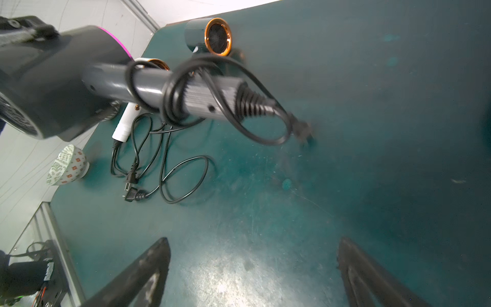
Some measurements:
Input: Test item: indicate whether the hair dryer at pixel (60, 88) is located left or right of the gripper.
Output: Horizontally, the hair dryer at pixel (60, 88) is offset from the gripper to the left.
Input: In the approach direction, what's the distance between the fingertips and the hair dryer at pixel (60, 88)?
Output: The gripper's remaining advance to be level with the hair dryer at pixel (60, 88) is 10.3 cm.
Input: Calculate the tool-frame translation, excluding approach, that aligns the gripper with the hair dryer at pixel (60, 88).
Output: To line the gripper up with the hair dryer at pixel (60, 88) in its own frame, it should move 17.8 cm to the left and 6.4 cm up.
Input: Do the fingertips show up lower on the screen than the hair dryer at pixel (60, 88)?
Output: Yes.
